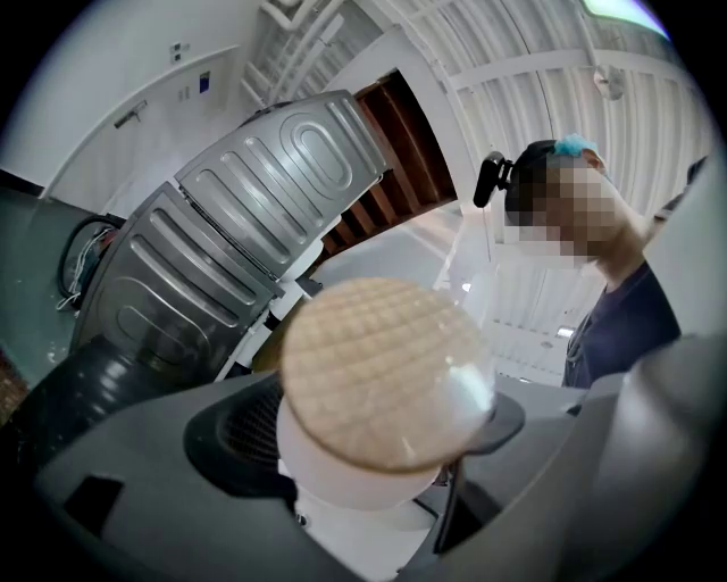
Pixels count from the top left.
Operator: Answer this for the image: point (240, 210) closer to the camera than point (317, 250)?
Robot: yes
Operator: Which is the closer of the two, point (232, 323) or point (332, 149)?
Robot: point (232, 323)
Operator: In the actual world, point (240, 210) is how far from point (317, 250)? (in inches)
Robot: 12.7 inches
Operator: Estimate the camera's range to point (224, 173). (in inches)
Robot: 14.4 inches
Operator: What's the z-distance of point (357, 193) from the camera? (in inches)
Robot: 27.4 inches
